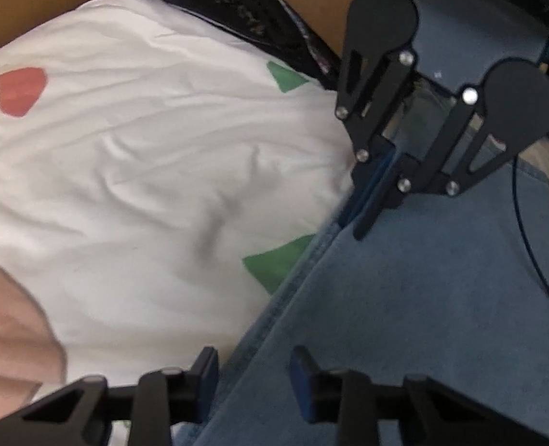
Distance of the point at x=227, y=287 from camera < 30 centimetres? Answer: Yes.
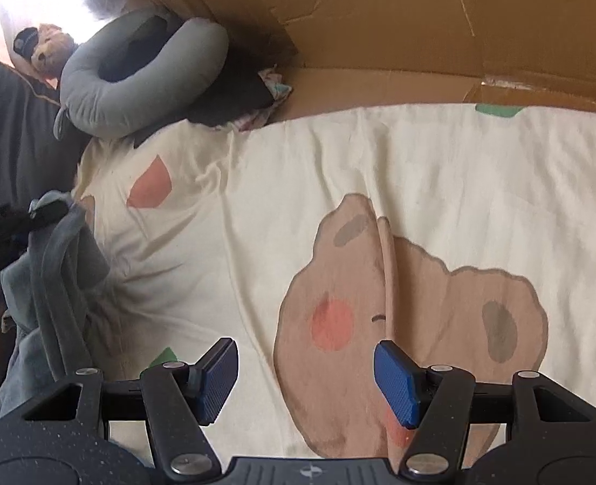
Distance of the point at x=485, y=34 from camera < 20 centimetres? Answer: No.
